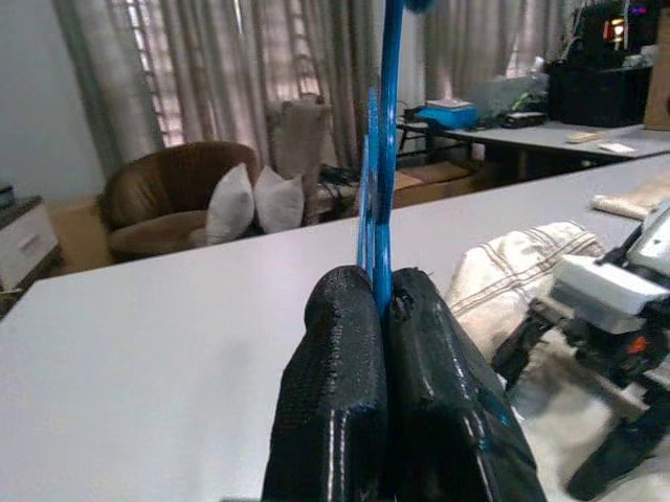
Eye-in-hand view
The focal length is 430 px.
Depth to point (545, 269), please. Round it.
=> 38 centimetres
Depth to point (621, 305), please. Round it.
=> 22 centimetres
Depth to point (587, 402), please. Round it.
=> 31 centimetres
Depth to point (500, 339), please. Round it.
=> 34 centimetres
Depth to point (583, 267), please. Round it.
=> 24 centimetres
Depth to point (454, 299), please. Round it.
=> 38 centimetres
